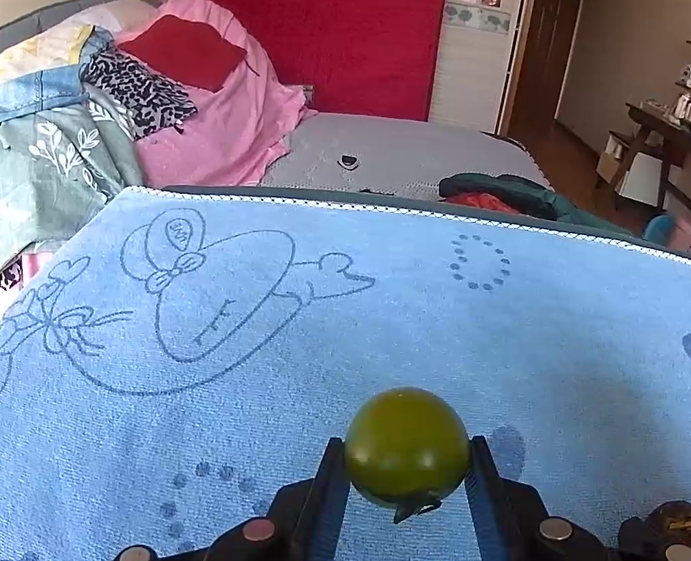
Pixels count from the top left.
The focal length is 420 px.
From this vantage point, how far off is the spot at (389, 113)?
around 2726 millimetres
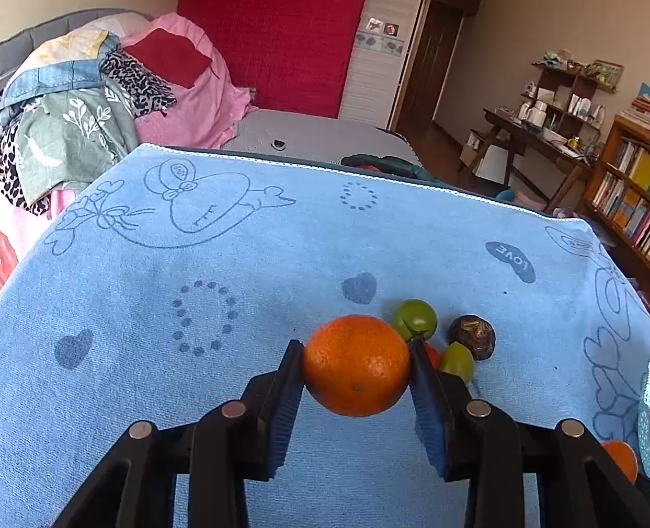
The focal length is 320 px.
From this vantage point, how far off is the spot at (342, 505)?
around 140 millimetres
